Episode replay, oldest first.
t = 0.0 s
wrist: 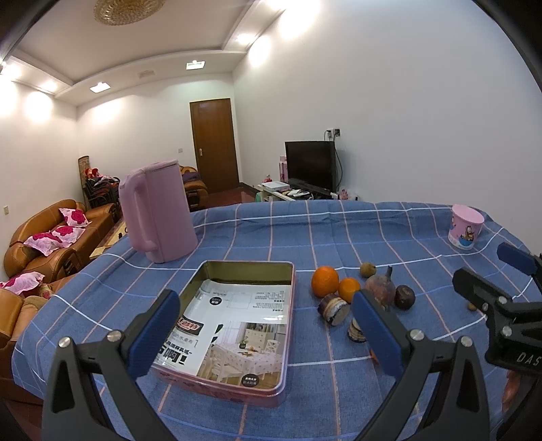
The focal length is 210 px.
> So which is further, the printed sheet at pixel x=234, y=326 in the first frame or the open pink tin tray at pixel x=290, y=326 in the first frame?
printed sheet
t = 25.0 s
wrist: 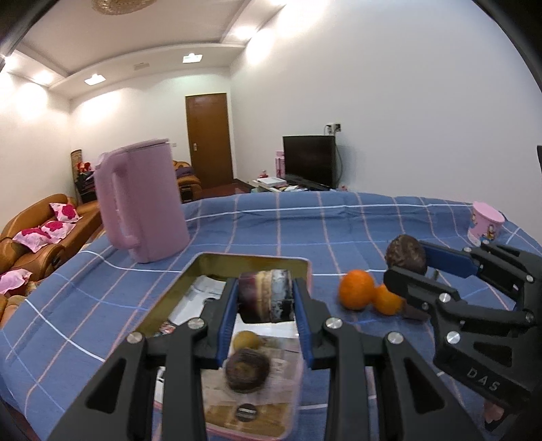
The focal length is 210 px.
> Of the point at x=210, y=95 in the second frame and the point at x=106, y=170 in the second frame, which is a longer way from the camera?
point at x=210, y=95 in the second frame
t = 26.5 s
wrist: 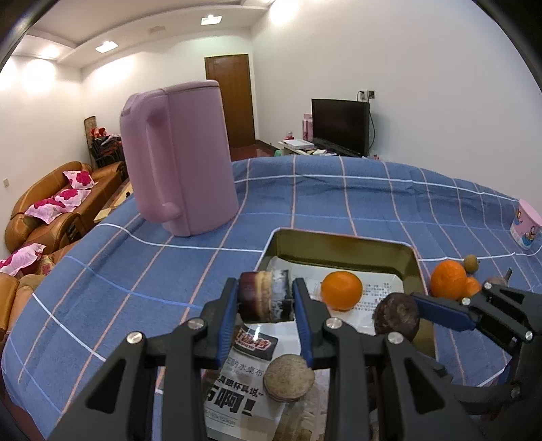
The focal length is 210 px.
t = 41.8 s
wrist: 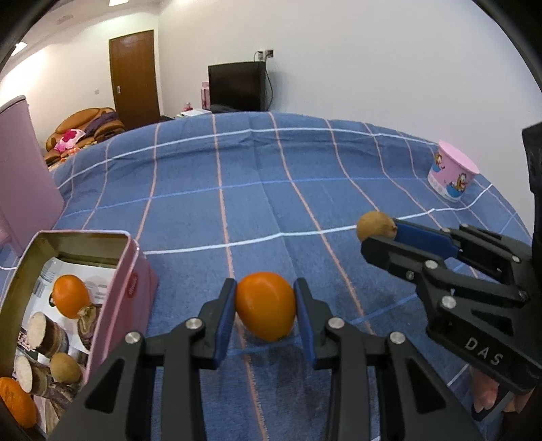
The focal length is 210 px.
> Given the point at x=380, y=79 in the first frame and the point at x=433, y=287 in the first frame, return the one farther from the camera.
point at x=380, y=79 in the first frame
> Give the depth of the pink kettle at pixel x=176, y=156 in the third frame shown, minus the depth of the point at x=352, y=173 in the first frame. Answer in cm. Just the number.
-134.9
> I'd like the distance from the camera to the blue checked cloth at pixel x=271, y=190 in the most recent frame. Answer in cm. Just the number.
24.0
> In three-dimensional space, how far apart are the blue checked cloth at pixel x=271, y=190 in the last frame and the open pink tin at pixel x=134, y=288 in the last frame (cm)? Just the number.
18.0
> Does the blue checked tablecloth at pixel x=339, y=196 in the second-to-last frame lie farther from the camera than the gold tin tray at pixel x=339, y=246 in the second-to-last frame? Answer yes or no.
yes
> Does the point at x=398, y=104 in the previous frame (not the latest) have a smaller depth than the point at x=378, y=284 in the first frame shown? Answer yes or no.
no
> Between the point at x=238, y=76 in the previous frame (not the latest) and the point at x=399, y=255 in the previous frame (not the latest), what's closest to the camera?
point at x=399, y=255 in the previous frame (not the latest)
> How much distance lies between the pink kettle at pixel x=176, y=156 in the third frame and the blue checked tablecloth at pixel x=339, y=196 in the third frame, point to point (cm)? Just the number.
26.2
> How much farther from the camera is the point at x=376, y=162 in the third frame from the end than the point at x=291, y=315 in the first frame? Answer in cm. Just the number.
107.2
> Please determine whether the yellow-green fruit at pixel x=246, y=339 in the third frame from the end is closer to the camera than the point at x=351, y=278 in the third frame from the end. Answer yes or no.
yes
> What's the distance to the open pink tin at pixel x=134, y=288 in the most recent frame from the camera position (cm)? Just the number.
11.0
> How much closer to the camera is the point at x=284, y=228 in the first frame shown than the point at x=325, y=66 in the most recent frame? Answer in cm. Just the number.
42.7
